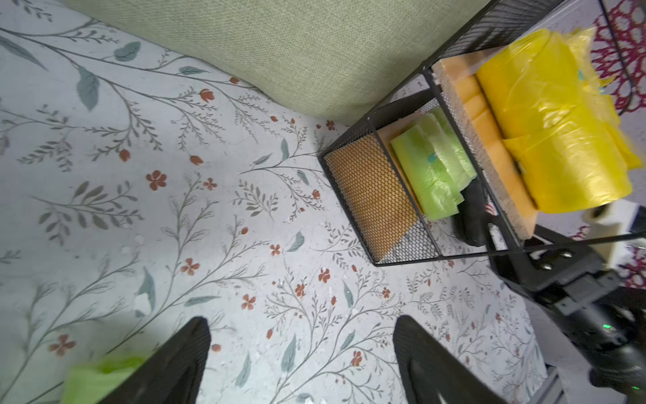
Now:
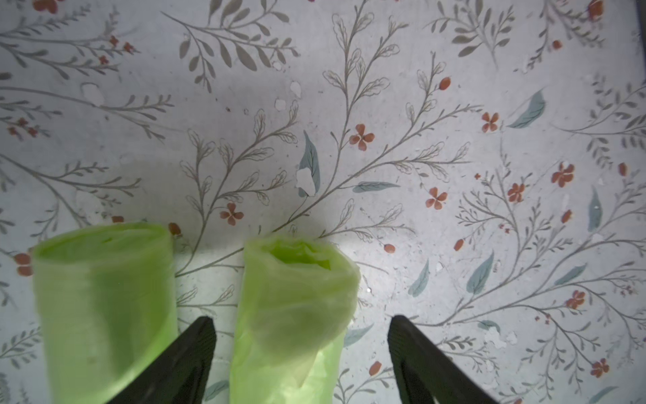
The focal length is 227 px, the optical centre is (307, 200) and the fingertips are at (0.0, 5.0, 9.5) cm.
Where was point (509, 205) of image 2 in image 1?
[298, 299]
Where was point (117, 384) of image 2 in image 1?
out of view
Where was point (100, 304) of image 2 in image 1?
out of view
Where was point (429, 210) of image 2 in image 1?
[244, 311]
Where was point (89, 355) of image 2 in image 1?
out of view
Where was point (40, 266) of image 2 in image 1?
out of view
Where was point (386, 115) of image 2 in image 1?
[207, 251]
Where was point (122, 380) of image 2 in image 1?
out of view
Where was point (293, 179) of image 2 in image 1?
[130, 304]
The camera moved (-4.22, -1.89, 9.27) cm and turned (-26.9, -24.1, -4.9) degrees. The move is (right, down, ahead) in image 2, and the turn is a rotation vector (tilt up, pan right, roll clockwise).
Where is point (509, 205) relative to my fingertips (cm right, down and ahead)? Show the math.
Match in image 1: (298, 299)
Lens distortion: small
Without the rotation = (298, 299) rotated by (26.9, 24.1, 4.9) degrees = (392, 191)
Disparity in x = 392 - 509 = -117 px
Pixels from centre = 392 - 307 = 85 px
Depth = (focal length * move right - pixels from centre * move ahead) / disparity = (227 * (-4.22) - 85 * 9.27) / (-117) = (-957.94 - 787.95) / (-117) = -1745.89 / (-117) = 14.9 cm
Right of the camera ≈ 13.4 cm
Down from the camera ≈ 0.3 cm
From the fingertips = (right, down, depth) - fingertips = (13.4, 0.3, 14.9) - (0.0, 5.0, 9.5) = (13.4, -4.7, 5.4) cm
Would closing now pinch that exact spot? no
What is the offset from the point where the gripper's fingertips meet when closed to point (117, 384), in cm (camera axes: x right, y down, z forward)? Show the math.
Match in image 1: out of view, so can't triangulate
Estimated depth ≈ 9.3 cm
Right of the camera ≈ -7.9 cm
Down from the camera ≈ 7.2 cm
From the fingertips = (right, down, depth) - fingertips = (-7.9, 7.2, 9.3) - (0.0, 5.0, 9.5) = (-7.9, 2.2, -0.2) cm
Would closing now pinch that exact spot? no
